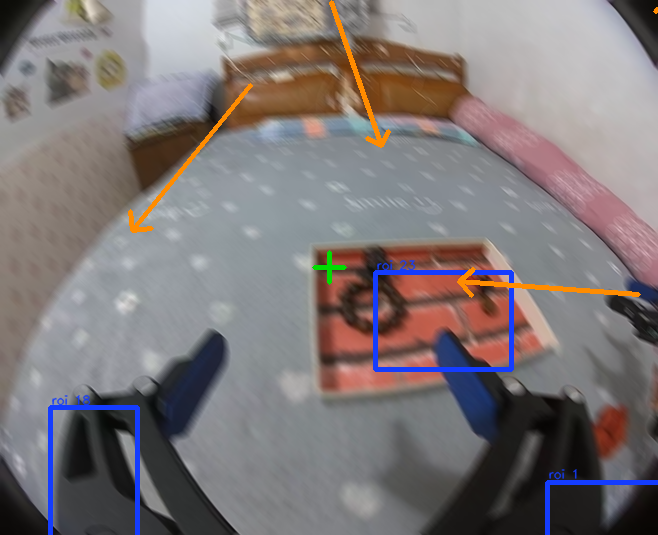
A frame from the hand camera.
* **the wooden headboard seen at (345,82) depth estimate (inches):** 55.5
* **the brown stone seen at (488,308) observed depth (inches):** 12.8
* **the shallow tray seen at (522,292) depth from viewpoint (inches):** 12.7
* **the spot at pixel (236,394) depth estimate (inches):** 9.9
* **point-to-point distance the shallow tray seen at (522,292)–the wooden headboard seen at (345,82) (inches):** 65.9
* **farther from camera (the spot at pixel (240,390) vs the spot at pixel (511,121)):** spot at pixel (511,121)
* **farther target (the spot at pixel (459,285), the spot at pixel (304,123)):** spot at pixel (304,123)
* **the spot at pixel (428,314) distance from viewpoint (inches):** 13.2
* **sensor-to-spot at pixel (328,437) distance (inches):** 8.6
